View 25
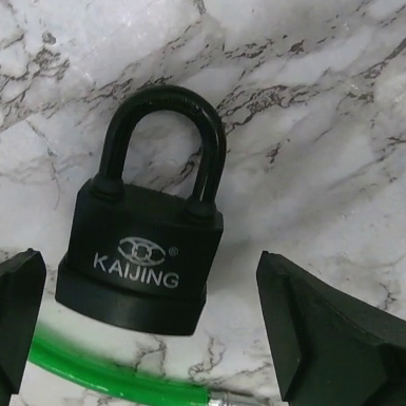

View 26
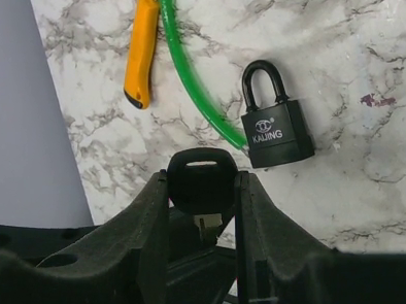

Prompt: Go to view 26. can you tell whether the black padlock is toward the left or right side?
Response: right

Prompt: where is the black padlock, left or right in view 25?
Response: left

